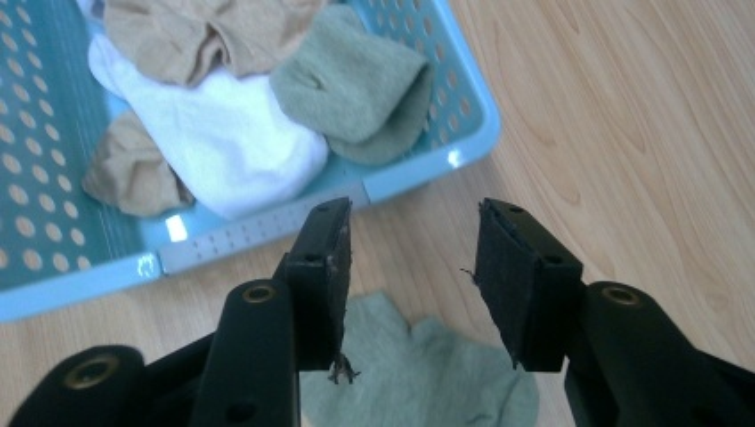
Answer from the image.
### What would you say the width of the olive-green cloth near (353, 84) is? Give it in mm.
Approximately 58 mm.

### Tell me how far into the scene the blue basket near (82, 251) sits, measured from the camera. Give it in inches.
Somewhere near 7.6 in.

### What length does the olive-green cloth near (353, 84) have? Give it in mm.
close to 87 mm

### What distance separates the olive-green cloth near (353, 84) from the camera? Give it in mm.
208 mm.

